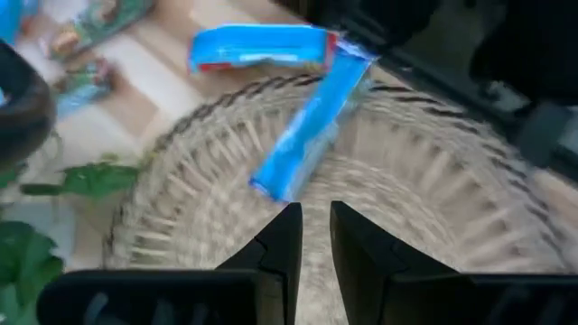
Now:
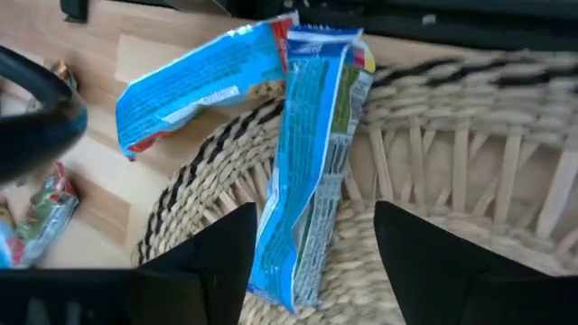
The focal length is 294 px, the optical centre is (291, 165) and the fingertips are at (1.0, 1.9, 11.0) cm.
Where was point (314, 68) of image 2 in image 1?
[346, 66]
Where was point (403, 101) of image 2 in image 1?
[380, 103]
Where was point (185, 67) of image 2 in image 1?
[269, 32]
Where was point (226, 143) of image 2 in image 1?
[266, 90]
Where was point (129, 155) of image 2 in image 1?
[191, 70]
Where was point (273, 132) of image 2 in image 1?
[301, 94]
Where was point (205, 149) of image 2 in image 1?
[248, 88]
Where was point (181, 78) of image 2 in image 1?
[261, 37]
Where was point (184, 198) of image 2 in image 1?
[218, 115]
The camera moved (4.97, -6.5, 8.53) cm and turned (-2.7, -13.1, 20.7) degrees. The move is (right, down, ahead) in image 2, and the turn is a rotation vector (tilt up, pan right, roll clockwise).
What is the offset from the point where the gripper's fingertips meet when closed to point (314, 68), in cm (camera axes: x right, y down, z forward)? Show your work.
Match in image 1: (346, 66)
Lens distortion: small
With the camera's turn undone = (346, 66) rotated by (2.7, 13.1, -20.7) degrees = (375, 18)
Disparity in x = 375 - 314 = 61 px
Pixels from centre = 375 - 291 = 84 px
Depth = (focal length * move right - pixels from centre * move ahead) / disparity = (294 * 4.97 - 84 * 8.53) / 61 = (1461.18 - 716.52) / 61 = 744.66 / 61 = 12.2 cm
Right of the camera = (x - centre x) * depth / focal length = (314 - 291) * 12.2 / 294 = 1.0 cm
Down from the camera = (y - centre y) * depth / focal length = (68 - 165) * 12.2 / 294 = -4.0 cm
Offset = (right, down, depth) - fingertips = (1.0, -4.0, 12.2) - (1.0, 1.9, 11.0) = (0.0, -5.9, 1.2) cm
Would the fingertips close on that exact spot? no
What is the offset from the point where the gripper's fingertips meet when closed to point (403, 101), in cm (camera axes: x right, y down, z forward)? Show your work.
Match in image 1: (380, 103)
Lens distortion: small
With the camera's turn undone = (380, 103) rotated by (2.7, 13.1, -20.7) degrees = (426, 39)
Disparity in y = 39 - 101 = -62 px
Pixels from centre = 39 - 165 = -126 px
Depth = (focal length * move down - pixels from centre * move ahead) / disparity = (294 * (-6.5) - (-126) * 8.53) / (-62) = (-1911 - (-1074.78)) / (-62) = -836.22 / (-62) = 13.5 cm
Right of the camera = (x - centre x) * depth / focal length = (403 - 291) * 13.5 / 294 = 5.1 cm
Down from the camera = (y - centre y) * depth / focal length = (101 - 165) * 13.5 / 294 = -2.9 cm
Offset = (right, down, depth) - fingertips = (5.1, -2.9, 13.5) - (1.0, 1.9, 11.0) = (4.1, -4.8, 2.5) cm
Would the fingertips close on that exact spot? no
